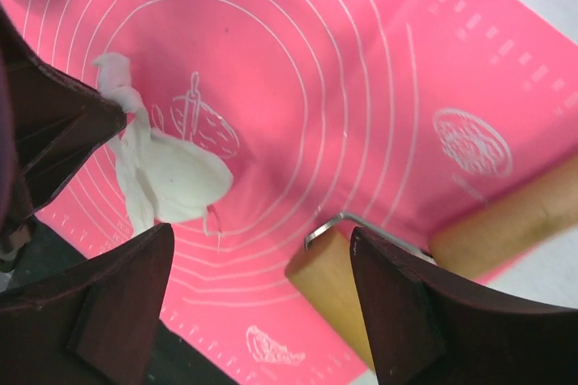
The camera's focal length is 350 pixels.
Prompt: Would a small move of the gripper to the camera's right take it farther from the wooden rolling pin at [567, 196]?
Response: no

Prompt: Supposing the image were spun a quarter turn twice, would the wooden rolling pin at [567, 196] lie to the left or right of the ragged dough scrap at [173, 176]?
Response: left

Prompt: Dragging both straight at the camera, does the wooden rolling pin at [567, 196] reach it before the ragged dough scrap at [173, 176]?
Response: yes

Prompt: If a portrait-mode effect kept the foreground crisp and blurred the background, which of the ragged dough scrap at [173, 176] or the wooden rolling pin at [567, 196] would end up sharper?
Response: the wooden rolling pin

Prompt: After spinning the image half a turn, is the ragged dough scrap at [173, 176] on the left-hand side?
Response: no

